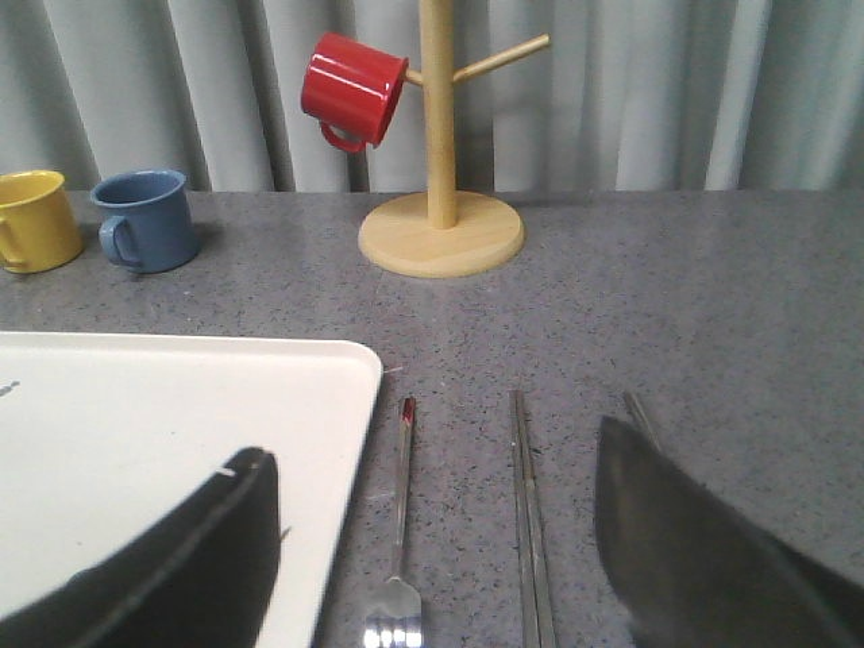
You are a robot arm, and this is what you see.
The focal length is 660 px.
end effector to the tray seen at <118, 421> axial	26 cm.
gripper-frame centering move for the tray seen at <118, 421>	Left by 20 cm, down by 14 cm.
